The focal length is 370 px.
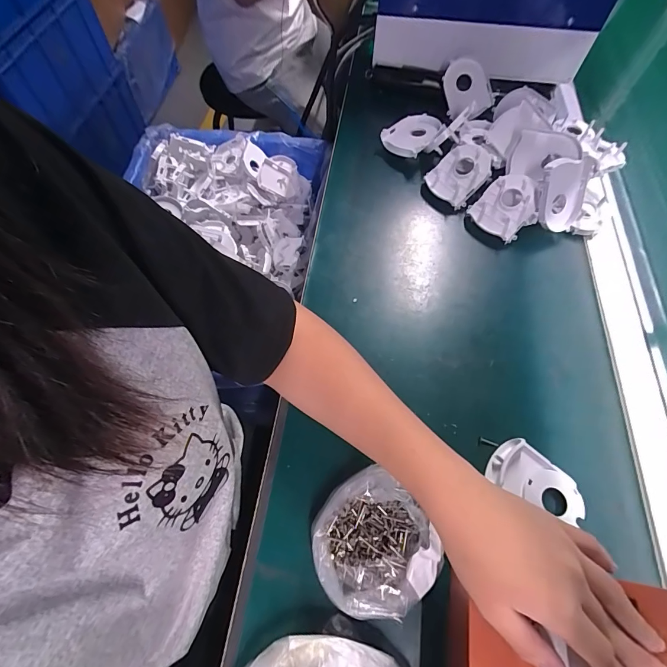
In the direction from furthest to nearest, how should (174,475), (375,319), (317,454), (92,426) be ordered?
(375,319) → (317,454) → (174,475) → (92,426)

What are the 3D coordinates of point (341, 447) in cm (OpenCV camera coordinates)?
(0.8, 10.8, 34.7)

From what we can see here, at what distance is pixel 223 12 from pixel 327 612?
1.108m

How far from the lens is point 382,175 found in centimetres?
52.8

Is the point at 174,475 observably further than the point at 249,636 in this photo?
No

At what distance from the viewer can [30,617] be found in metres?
0.189

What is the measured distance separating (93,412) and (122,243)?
9.1 centimetres

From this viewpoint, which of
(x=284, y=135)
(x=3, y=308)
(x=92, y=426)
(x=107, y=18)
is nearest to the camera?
(x=3, y=308)

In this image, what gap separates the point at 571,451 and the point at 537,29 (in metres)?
0.567

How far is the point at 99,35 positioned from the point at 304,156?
3.084ft

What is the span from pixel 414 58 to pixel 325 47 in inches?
20.41

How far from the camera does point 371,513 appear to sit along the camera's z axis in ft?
1.028

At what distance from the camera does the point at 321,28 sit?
976 mm

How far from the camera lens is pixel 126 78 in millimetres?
1315

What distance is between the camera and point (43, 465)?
0.563ft

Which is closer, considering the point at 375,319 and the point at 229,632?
the point at 229,632

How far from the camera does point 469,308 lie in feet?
1.414

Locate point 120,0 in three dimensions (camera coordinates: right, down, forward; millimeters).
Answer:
(-782, -1226, 1344)

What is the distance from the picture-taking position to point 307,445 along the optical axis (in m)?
0.351

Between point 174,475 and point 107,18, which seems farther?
point 107,18

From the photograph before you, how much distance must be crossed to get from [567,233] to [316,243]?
327 millimetres

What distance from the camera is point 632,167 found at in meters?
0.839

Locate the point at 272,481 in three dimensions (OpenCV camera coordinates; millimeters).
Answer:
(-57, 138, 340)
